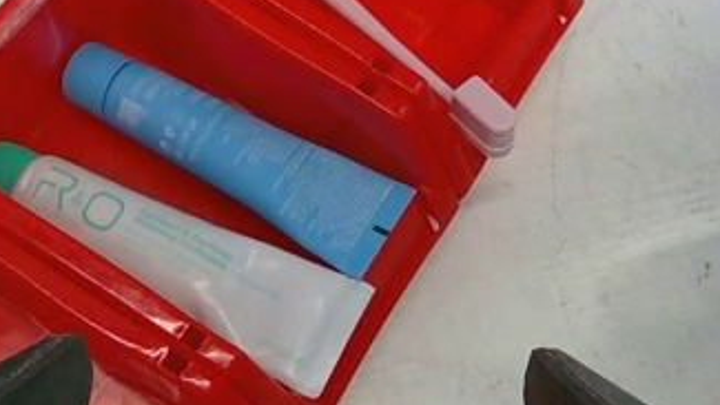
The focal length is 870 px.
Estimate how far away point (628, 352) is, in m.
0.391
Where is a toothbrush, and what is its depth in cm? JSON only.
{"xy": [481, 111], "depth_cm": 33.3}
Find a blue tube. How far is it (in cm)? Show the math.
Pixel: (333, 204)
Edge pixels: (63, 83), (388, 235)
Apparent span = √((388 - 63)² + (235 - 83)²) = 359 px
Actual span ≈ 14.7 cm
Distance = focal length · actual span / apparent span = 870 · 14.7 / 359 = 35.6 cm
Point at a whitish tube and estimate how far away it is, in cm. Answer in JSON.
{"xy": [289, 310], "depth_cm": 32.0}
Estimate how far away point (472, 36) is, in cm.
41.4
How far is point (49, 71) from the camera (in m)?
0.346
